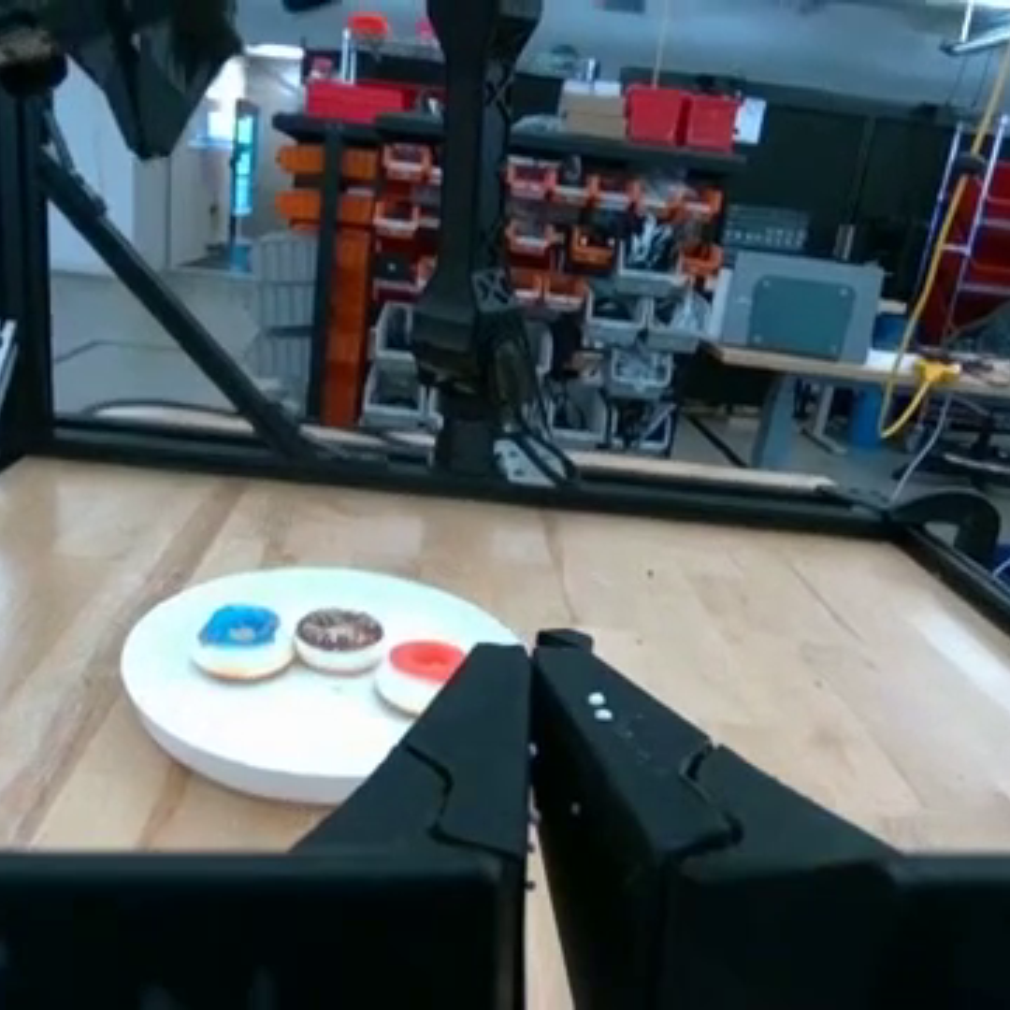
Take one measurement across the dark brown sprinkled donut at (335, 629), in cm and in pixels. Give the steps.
True span ≈ 4.4 cm
Opposite edges: (298, 629), (382, 629)
Span in the image = 382 - 298 = 84 px
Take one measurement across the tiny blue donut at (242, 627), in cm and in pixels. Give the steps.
True span ≈ 3.6 cm
Opposite edges: (206, 625), (279, 625)
Span in the image = 279 - 206 = 73 px
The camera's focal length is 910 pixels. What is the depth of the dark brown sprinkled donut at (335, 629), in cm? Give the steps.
Depth = focal length × true span / span in the image = 910 × 4.4 / 84 = 47.7 cm
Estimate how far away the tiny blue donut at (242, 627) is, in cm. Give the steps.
Depth = focal length × true span / span in the image = 910 × 3.6 / 73 = 44.9 cm
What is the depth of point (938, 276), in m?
3.497
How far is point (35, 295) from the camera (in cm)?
66.6
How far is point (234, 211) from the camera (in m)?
4.037
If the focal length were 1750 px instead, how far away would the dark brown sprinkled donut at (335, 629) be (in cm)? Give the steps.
Depth = focal length × true span / span in the image = 1750 × 4.4 / 84 = 91.7 cm
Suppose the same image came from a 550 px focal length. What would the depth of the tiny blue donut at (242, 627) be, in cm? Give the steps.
Depth = focal length × true span / span in the image = 550 × 3.6 / 73 = 27.1 cm
